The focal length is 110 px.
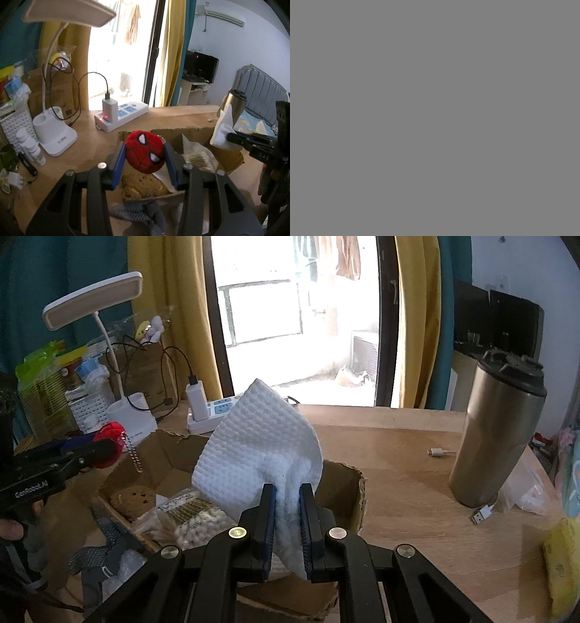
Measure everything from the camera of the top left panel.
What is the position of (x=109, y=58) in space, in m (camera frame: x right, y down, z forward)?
(-0.494, -0.836, 1.376)

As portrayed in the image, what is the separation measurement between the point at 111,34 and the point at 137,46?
41.1 centimetres

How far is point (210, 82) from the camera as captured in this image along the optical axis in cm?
152.4

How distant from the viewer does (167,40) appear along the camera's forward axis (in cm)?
77.0

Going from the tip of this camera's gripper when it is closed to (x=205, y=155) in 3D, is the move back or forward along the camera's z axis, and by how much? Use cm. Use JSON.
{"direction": "forward", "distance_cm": 4.7}

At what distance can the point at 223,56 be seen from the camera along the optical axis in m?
1.41

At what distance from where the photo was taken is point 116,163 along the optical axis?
0.08 m

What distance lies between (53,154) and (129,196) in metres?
0.20

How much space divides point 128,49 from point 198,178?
1.66m

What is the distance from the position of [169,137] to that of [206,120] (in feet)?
0.93

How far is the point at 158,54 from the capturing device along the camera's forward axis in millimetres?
1052

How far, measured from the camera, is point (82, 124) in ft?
0.99

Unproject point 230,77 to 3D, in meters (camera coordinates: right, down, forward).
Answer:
(1.602, -0.740, 1.485)

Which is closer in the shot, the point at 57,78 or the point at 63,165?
the point at 63,165

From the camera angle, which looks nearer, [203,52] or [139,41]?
[139,41]

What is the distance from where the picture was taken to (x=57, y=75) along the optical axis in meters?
0.21

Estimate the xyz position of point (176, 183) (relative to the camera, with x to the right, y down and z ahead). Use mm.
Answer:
(22, 45, 64)

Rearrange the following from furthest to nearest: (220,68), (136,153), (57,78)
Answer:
(220,68) > (57,78) > (136,153)

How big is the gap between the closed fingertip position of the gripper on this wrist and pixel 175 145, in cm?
14.2

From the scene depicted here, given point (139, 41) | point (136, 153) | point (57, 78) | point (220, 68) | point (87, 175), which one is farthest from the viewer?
point (220, 68)

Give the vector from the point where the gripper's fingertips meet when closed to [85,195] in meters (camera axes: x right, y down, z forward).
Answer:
(-0.104, 0.105, 0.011)

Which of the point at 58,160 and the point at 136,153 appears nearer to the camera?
the point at 136,153

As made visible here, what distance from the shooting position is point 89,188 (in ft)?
0.17

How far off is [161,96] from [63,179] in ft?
3.36

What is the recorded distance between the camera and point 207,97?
6.208 ft

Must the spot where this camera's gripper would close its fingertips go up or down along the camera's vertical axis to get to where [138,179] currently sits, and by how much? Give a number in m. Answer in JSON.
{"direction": "down", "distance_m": 0.061}

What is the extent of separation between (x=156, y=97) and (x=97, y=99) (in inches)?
53.05
